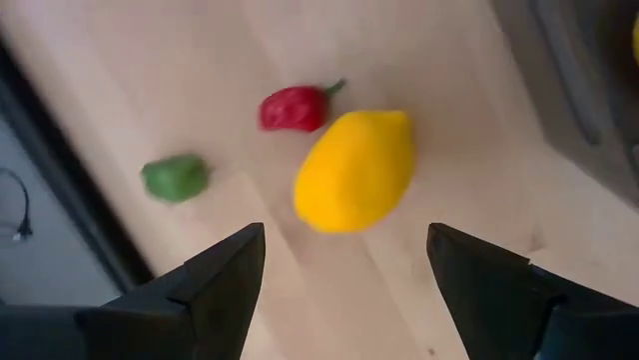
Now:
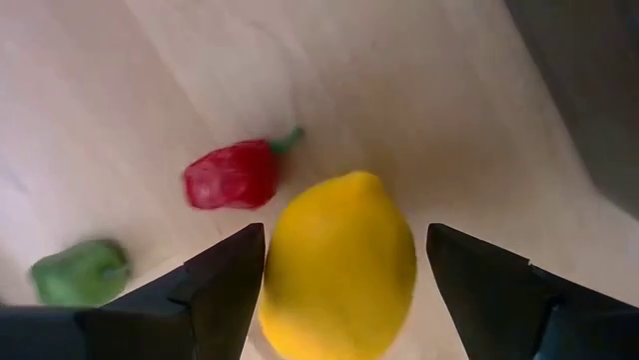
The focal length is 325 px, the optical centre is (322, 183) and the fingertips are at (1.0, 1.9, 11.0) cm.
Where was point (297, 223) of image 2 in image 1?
[336, 140]
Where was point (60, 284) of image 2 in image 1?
[167, 175]
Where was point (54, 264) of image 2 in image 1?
[164, 163]
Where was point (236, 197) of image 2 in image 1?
[295, 123]
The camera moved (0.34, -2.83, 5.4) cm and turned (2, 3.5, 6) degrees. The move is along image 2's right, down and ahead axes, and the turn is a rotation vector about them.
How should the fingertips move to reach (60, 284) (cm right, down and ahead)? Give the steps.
Same point in image 1: (167, 175)
Lens distortion: small
Corrected for the turn = (167, 175) rotated by (-2, -3.5, -6) degrees = (142, 204)
Parallax in x = 142 − 60 = 82 px
Pixels from centre = 142 − 322 = -180 px
Depth = (focal length × move right − pixels from centre × move ahead) / parallax = (325 × 0.34 − (-180) × 5.4) / 82 = (110.5 − (-972)) / 82 = 1082.5 / 82 = 13.2 cm
Right of the camera ≈ -10.8 cm
Down from the camera ≈ 4.2 cm
Offset = (right, down, depth) − fingertips = (-10.8, 4.2, 13.2) − (1.0, 1.9, 11.0) = (-11.8, 2.3, 2.2) cm
Would the fingertips close on that exact spot? no
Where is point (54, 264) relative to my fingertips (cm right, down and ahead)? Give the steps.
Same point in image 1: (164, 163)
Lens distortion: small
Corrected for the turn = (164, 163) rotated by (-2, -3.5, -6) degrees = (138, 192)
Parallax in x = 138 − 54 = 84 px
Pixels from centre = 138 − 322 = -184 px
Depth = (focal length × move right − pixels from centre × move ahead) / parallax = (325 × 0.34 − (-184) × 5.4) / 84 = (110.5 − (-993.6)) / 84 = 1104.1 / 84 = 13.1 cm
Right of the camera ≈ -11.0 cm
Down from the camera ≈ 3.3 cm
Offset = (right, down, depth) − fingertips = (-11.0, 3.3, 13.1) − (1.0, 1.9, 11.0) = (-12.0, 1.4, 2.1) cm
Would the fingertips close on that exact spot? no
